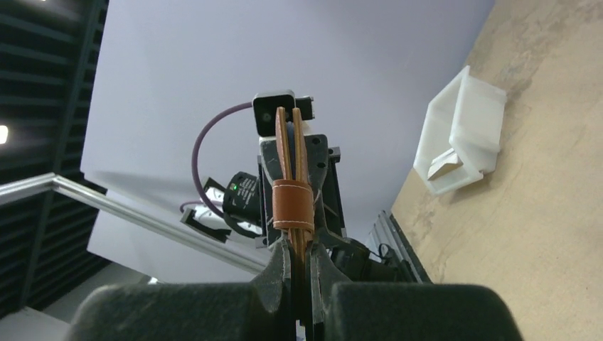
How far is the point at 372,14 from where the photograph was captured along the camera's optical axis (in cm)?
74.5

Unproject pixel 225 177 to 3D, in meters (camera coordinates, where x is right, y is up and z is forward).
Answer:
(-0.237, -0.007, 0.889)

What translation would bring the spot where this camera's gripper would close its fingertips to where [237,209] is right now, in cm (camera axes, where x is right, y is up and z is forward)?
(-7.9, -1.4, 20.8)

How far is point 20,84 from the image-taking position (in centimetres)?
218.5

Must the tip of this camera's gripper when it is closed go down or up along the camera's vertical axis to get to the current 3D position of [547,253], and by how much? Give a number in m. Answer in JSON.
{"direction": "down", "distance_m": 0.053}

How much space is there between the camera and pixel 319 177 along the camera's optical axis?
0.790 feet

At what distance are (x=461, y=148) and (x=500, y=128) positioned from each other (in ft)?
0.283

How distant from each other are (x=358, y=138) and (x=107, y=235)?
952mm

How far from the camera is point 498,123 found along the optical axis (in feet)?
1.532

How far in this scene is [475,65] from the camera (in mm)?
671

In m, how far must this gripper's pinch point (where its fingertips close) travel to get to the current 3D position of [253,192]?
0.216

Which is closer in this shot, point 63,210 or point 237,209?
point 237,209

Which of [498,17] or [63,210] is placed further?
[63,210]

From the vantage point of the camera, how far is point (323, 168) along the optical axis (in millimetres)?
256

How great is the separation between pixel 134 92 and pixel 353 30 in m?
0.626

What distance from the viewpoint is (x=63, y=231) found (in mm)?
2974

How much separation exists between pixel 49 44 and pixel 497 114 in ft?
9.822

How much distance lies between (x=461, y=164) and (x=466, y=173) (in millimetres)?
16

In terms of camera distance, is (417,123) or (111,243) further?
(111,243)

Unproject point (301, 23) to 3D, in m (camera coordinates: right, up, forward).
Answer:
(-0.015, 0.377, 0.767)

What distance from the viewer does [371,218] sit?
34.64 inches

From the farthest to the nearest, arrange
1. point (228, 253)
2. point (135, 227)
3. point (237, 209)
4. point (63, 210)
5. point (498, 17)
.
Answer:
point (63, 210) > point (135, 227) > point (228, 253) > point (498, 17) > point (237, 209)

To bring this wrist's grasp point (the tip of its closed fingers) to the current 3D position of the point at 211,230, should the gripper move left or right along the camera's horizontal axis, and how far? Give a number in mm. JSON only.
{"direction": "left", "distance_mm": 173}

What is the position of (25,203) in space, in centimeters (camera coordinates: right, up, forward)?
(-226.0, -23.0, 244.9)

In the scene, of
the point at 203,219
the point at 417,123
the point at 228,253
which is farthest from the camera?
the point at 228,253

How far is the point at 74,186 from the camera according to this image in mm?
897

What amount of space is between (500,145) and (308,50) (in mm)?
510
